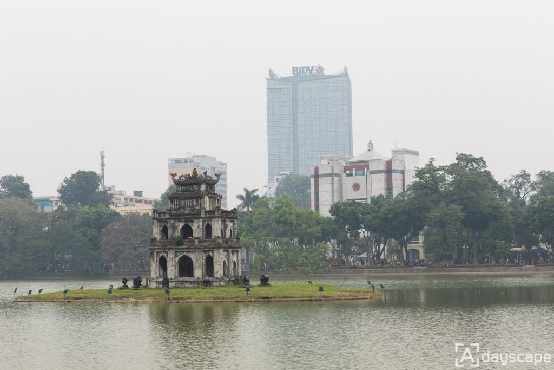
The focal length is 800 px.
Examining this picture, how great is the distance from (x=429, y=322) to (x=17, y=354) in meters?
32.9

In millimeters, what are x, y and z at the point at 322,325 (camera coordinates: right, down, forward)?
(3701, 11387, 64625)

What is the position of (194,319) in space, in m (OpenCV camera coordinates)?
(-7.26, 11.81, 70.25)

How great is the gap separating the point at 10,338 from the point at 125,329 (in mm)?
9059

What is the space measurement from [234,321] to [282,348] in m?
14.3

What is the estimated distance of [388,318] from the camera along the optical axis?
69812 mm

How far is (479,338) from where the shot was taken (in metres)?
57.2

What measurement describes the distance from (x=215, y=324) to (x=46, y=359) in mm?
16927

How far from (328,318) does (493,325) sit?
13810 mm

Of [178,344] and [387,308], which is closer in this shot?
[178,344]

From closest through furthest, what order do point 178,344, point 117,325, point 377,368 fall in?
1. point 377,368
2. point 178,344
3. point 117,325

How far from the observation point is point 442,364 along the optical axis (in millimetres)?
47812

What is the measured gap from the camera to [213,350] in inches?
2127

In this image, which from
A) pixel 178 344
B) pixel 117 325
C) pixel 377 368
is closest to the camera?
pixel 377 368

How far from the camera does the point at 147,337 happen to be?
61000 millimetres

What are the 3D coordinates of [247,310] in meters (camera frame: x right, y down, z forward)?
(-2.84, 12.11, 77.00)

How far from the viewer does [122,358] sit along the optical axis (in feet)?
173

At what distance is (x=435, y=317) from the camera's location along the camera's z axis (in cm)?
7050

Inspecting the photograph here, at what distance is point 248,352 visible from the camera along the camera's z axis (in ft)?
176

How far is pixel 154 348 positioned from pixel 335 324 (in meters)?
16.2

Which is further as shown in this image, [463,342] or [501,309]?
[501,309]

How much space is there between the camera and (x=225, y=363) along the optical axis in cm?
4972

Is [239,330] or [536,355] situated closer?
[536,355]
